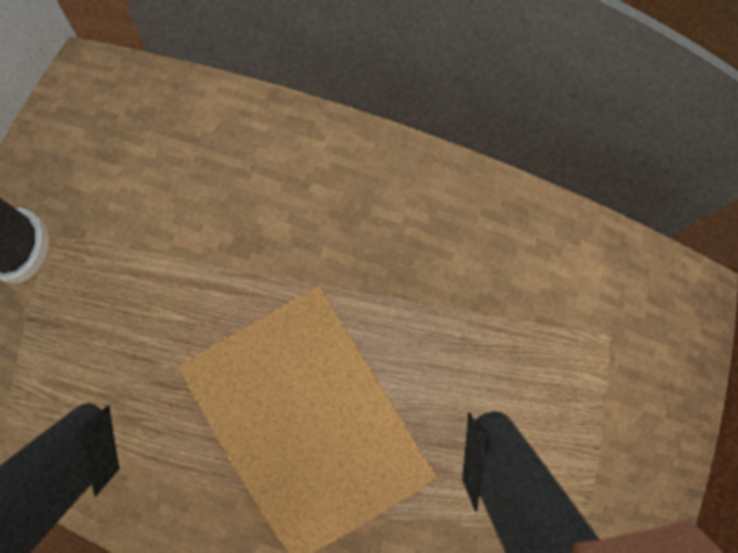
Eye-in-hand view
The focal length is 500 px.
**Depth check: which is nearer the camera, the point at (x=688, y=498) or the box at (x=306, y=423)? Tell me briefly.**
The box at (x=306, y=423) is in front.

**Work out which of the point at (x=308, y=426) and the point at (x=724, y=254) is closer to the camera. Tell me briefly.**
The point at (x=308, y=426) is closest.

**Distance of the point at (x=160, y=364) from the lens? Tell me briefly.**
Roughly 48.4 cm from the viewpoint.

